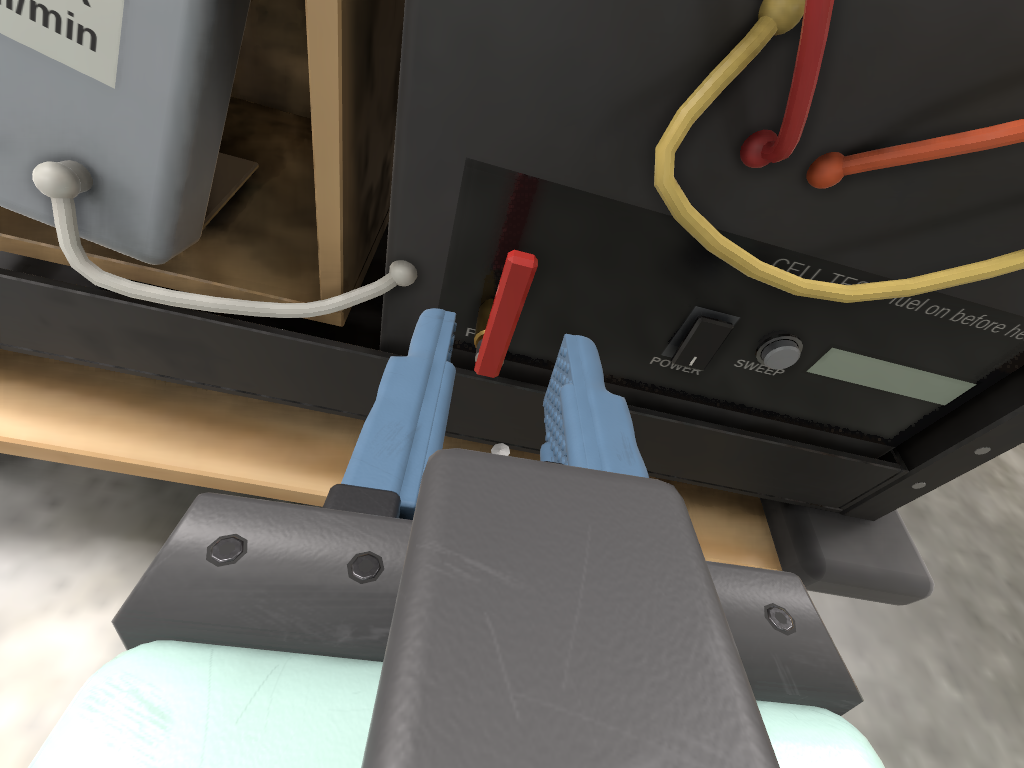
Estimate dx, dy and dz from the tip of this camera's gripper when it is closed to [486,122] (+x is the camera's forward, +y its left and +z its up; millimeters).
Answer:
(30, 7, 93)

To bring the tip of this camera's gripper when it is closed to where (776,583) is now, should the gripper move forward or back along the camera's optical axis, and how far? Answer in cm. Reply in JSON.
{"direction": "back", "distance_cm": 8.1}

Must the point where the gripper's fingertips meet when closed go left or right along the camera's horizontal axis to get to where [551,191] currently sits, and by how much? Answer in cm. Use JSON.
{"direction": "right", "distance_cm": 2.0}

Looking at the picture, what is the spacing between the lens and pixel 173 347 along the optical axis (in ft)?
0.90

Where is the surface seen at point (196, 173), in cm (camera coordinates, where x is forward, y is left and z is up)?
(21.8, 14.2, 9.5)

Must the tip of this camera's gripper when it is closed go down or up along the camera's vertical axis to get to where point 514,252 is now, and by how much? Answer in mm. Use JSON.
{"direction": "up", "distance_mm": 42}

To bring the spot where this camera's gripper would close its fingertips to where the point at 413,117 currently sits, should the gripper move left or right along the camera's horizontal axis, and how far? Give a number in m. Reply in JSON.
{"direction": "left", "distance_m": 0.035}

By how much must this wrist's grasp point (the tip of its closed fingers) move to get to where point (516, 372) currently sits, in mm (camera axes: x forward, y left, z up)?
(135, -6, -1)

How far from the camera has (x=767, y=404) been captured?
0.30 meters

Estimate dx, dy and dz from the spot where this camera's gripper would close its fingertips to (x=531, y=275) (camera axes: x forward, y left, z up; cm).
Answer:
(3.2, -1.1, 3.4)

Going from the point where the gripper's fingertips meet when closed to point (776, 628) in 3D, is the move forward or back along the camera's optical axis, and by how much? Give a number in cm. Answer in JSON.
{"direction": "back", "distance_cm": 8.7}

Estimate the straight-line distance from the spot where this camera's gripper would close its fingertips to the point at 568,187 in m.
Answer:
0.09

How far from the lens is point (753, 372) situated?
28.1 cm

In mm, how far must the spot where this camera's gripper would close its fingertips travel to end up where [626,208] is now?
101

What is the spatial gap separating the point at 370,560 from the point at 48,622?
435mm

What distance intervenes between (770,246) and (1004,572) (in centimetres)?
69.3

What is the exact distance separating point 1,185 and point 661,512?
0.28 meters

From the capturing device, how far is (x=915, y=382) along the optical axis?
0.913 feet

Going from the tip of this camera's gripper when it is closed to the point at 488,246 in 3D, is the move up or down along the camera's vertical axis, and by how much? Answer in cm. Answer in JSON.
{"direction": "up", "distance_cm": 5.7}

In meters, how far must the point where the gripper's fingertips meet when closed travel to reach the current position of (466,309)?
0.11
